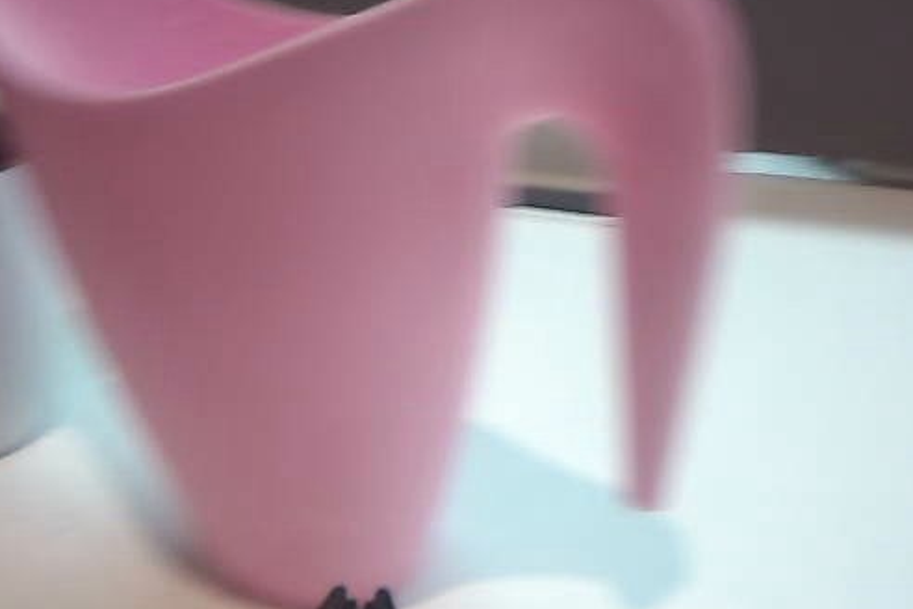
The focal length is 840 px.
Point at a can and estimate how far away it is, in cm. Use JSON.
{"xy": [303, 338], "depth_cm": 21.9}
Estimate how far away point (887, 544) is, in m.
0.312
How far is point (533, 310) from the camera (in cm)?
49.4
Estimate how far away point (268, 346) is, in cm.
22.1
